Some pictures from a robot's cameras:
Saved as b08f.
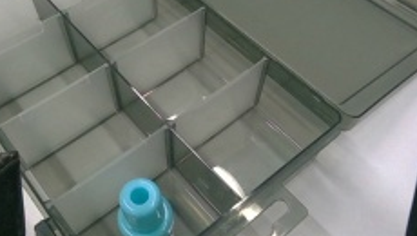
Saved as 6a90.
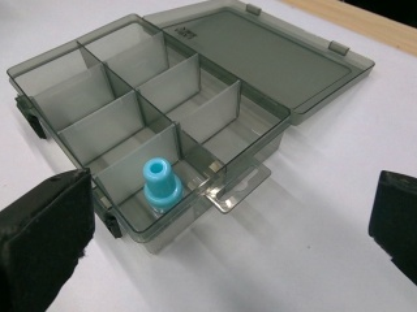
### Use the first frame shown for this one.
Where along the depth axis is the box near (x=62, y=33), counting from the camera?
8.8 inches

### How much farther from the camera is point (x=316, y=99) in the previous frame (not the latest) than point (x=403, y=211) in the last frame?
4.7 inches

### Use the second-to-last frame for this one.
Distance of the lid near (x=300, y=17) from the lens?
10.9 inches

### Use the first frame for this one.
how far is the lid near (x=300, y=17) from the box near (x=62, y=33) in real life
6.2 inches

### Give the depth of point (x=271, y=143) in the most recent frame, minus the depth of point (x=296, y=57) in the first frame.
-2.0 inches

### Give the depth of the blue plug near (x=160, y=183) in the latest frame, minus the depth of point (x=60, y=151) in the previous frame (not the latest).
-1.6 inches

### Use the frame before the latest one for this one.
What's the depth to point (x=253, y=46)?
8.3 inches

